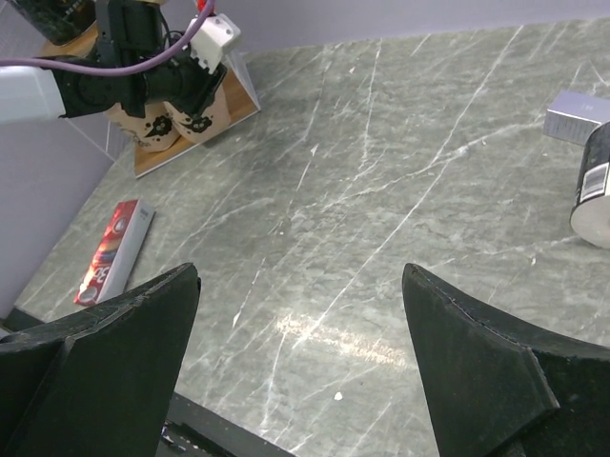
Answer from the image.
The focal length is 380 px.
gap between jaw tips and the black-wrapped paper-towel roll at (589, 219) (m)? Roughly is fine. Answer: Approximately 0.35 m
